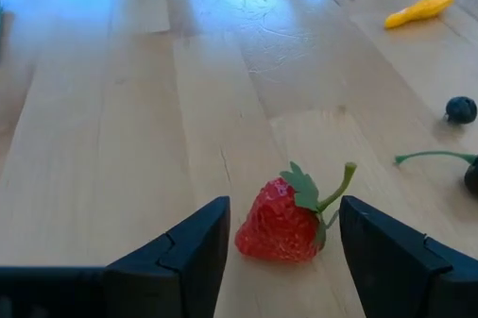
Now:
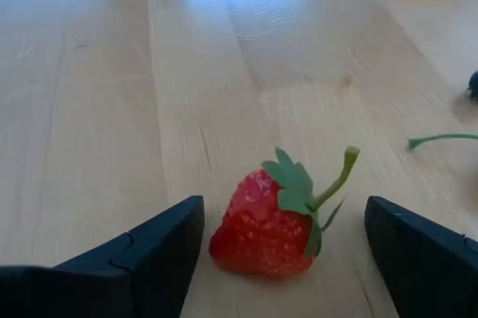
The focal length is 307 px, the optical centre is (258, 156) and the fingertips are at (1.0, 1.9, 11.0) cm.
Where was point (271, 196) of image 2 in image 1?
[287, 196]
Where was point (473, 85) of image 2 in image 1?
[449, 110]
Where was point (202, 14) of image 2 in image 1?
[219, 54]
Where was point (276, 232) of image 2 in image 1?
[289, 224]
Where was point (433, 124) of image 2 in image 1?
[415, 142]
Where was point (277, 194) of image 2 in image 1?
[293, 196]
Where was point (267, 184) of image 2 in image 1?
[284, 187]
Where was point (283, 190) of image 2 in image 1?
[298, 193]
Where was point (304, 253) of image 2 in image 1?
[311, 243]
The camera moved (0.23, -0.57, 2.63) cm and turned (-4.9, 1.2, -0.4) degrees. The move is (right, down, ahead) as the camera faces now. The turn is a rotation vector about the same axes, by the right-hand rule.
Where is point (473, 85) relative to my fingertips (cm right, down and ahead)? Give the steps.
In image 1: (449, 110)
Lens distortion: small
Corrected for the turn = (449, 110) rotated by (4.9, -1.2, 0.4) degrees = (444, 85)
Parallax in x = 444 − 473 = -29 px
Pixels from centre = 444 − 258 = 186 px
Depth = (focal length × move right − pixels from centre × move ahead) ÷ parallax = (307 × 0.23 − 186 × 2.63) ÷ (-29) = (70.61 − 489.18) ÷ (-29) = -418.57 ÷ (-29) = 14.4 cm
Right of the camera = (x − centre x) × depth ÷ focal length = (473 − 258) × 14.4 ÷ 307 = 10.1 cm
Down from the camera = (y − centre y) × depth ÷ focal length = (85 − 156) × 14.4 ÷ 307 = -3.3 cm
From the fingertips = (right, down, depth) − fingertips = (10.1, -3.3, 14.4) − (1.0, 1.9, 11.0) = (9.1, -5.2, 3.4) cm
Between the fingers? no
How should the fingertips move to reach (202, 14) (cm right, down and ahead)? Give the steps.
In image 1: (219, 54)
Lens distortion: small
Corrected for the turn = (219, 54) rotated by (4.9, -1.2, 0.4) degrees = (212, 23)
Parallax in x = 212 − 202 = 10 px
Pixels from centre = 212 − 258 = -46 px
Depth = (focal length × move right − pixels from centre × move ahead) ÷ parallax = (307 × 0.23 − (-46) × 2.63) ÷ 10 = (70.61 − (-120.98)) ÷ 10 = 191.59 ÷ 10 = 19.2 cm
Right of the camera = (x − centre x) × depth ÷ focal length = (202 − 258) × 19.2 ÷ 307 = -3.5 cm
Down from the camera = (y − centre y) × depth ÷ focal length = (14 − 156) × 19.2 ÷ 307 = -8.9 cm
From the fingertips = (right, down, depth) − fingertips = (-3.5, -8.9, 19.2) − (1.0, 1.9, 11.0) = (-4.5, -10.8, 8.2) cm
Between the fingers? no
